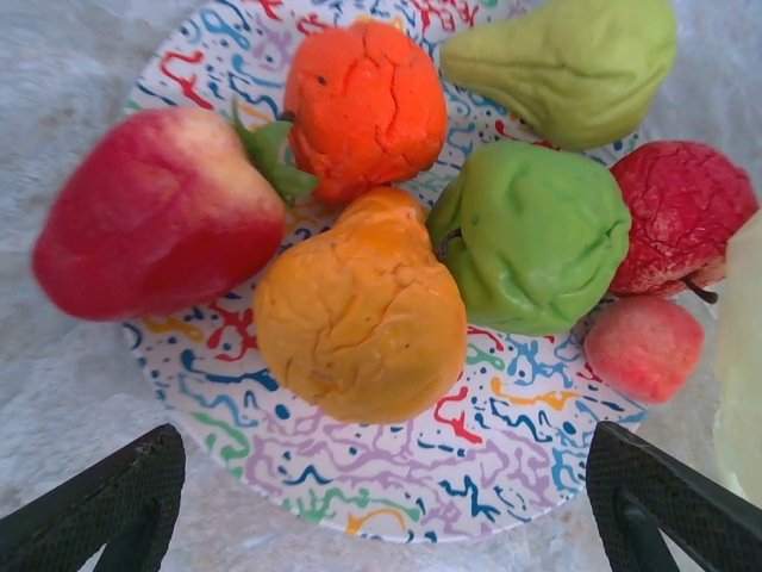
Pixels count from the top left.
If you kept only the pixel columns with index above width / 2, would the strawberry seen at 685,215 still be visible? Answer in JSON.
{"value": "yes"}

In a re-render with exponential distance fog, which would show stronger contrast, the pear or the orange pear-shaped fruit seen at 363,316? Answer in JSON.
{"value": "the orange pear-shaped fruit"}

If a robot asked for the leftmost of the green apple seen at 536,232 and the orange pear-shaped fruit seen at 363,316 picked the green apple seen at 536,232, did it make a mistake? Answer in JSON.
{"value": "yes"}

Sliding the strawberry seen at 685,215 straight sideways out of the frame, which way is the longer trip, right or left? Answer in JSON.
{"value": "left"}

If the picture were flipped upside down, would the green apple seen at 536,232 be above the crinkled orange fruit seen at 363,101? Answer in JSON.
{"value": "yes"}

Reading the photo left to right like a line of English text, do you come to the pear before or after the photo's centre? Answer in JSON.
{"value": "after"}

